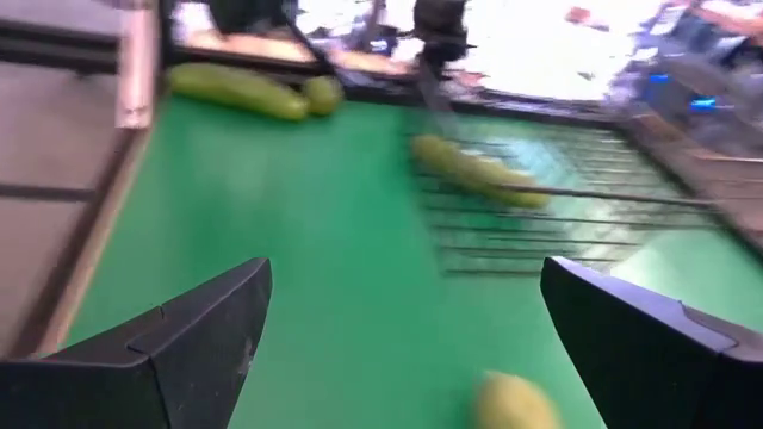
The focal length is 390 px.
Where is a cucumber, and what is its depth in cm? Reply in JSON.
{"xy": [231, 87], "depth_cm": 45.0}
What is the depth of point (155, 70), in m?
0.43
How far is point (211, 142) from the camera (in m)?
0.41
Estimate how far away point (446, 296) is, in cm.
33.2
